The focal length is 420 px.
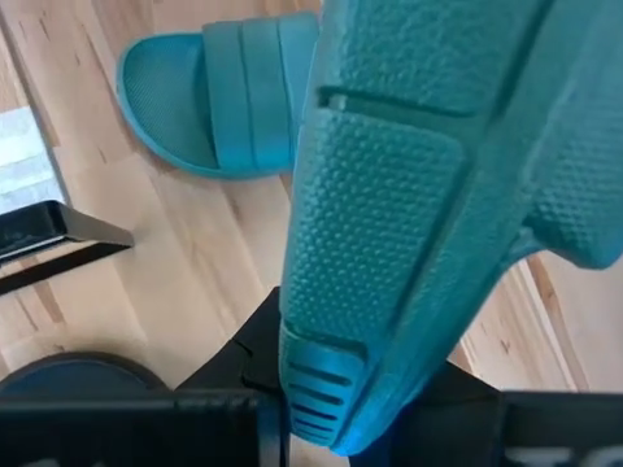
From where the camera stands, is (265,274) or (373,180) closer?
(373,180)

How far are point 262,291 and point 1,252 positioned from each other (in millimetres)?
208

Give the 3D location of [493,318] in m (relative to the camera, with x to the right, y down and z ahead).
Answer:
(0.156, 0.073, 0.371)

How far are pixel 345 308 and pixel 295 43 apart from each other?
0.25 m

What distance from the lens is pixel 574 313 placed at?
39.6 cm

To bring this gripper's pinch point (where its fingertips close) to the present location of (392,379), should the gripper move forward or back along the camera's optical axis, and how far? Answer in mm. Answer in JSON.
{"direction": "back", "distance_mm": 48}

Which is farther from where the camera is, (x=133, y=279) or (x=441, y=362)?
(x=133, y=279)

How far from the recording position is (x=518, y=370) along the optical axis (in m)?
0.38

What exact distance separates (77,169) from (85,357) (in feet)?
0.42

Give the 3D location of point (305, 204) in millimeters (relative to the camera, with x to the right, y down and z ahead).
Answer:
(-1, -3, 49)

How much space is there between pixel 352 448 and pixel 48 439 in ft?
0.19

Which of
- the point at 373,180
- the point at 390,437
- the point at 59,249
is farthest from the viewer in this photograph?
the point at 59,249

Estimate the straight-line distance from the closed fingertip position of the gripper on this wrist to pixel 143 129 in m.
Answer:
0.21

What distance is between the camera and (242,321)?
30.7 centimetres

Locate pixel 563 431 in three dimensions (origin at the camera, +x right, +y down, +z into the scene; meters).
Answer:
(0.022, 0.017, 0.037)

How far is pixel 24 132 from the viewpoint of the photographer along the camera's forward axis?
5.68 inches

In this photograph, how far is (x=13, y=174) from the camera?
14.2cm

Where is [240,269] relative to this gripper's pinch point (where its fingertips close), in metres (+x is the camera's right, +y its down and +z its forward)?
(-0.055, 0.006, 0.199)

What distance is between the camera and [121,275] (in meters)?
0.28

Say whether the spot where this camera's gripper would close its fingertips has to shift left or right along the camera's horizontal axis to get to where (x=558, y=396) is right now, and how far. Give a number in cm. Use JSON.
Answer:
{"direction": "right", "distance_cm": 2.0}

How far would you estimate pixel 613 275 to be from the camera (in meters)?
0.41

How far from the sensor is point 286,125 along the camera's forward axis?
0.27 meters

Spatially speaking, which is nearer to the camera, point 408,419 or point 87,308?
point 408,419

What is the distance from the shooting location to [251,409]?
0.118 feet

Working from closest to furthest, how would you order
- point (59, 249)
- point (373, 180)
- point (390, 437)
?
point (373, 180) → point (390, 437) → point (59, 249)

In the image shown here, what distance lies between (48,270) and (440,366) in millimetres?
286

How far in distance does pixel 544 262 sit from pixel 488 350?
0.10m
